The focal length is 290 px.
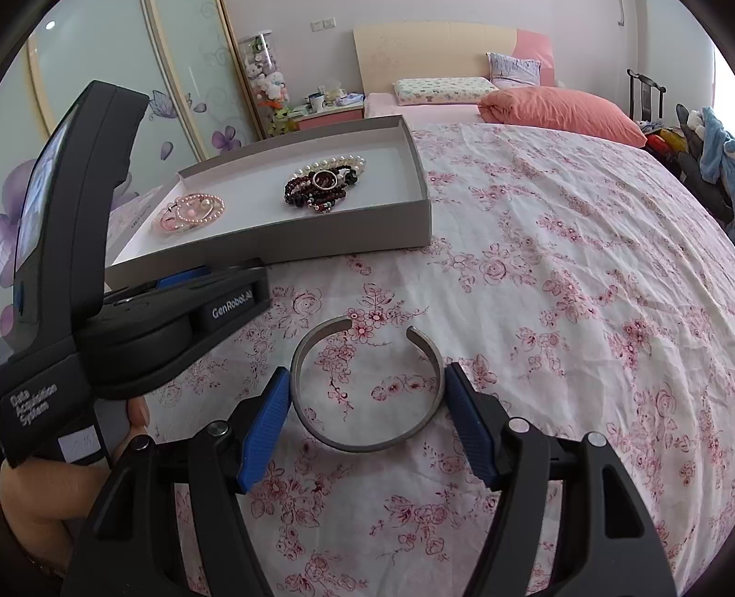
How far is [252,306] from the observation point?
103 millimetres

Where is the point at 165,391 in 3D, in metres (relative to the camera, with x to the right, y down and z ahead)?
(-0.127, 0.058, 0.140)

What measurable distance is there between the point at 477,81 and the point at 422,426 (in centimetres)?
209.3

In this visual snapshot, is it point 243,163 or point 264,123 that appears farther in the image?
point 264,123

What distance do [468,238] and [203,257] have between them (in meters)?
0.187

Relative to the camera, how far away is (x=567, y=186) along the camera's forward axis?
8.18 inches

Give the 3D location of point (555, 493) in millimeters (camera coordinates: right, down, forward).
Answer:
(77, 80, 78)

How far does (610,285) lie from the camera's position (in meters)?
0.135

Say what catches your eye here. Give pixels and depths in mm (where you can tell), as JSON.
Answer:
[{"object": "box", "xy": [323, 232], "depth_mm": 170}, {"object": "silver cuff bangle", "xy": [365, 442]}]

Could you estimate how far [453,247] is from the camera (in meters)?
0.177

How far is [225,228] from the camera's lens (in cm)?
24.1

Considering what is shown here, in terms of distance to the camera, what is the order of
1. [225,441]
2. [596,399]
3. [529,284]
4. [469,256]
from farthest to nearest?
[469,256] → [529,284] → [596,399] → [225,441]

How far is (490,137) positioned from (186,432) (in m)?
0.413

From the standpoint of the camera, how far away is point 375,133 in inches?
11.74

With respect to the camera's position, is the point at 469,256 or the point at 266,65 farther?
the point at 266,65

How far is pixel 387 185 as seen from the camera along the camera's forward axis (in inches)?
9.29

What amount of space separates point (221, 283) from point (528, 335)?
139 mm

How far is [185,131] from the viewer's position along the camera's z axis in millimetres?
1130
